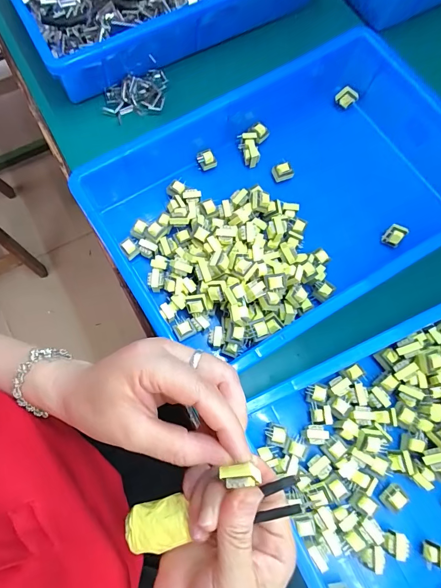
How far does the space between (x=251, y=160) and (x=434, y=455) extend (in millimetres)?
338

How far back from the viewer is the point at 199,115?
36.1 cm

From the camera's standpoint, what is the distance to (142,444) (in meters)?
0.19

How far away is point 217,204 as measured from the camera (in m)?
0.38

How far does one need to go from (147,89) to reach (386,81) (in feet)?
0.89

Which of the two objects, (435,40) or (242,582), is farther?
(435,40)

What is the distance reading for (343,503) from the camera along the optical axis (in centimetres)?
30.2

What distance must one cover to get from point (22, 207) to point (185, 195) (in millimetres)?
1041

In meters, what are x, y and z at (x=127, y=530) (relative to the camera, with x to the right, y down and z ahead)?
(-0.067, 0.165, 0.216)

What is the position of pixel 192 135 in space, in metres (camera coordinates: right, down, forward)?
(-0.037, -0.163, 0.375)

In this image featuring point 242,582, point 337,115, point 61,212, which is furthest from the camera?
point 61,212

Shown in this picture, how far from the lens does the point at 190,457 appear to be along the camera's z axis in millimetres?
185

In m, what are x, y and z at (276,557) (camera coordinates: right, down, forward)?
(0.031, 0.161, 0.200)

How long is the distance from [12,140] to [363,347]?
1584mm

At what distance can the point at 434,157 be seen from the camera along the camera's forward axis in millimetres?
422

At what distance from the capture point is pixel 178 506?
0.702 feet

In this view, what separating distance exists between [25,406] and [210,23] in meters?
0.47

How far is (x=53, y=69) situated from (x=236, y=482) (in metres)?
0.43

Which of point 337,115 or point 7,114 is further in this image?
point 7,114

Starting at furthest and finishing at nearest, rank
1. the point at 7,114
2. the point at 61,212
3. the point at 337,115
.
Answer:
the point at 7,114 → the point at 61,212 → the point at 337,115

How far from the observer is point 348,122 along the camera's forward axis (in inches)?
18.12

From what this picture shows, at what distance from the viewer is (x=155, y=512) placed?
216mm

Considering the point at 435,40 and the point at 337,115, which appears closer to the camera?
the point at 337,115
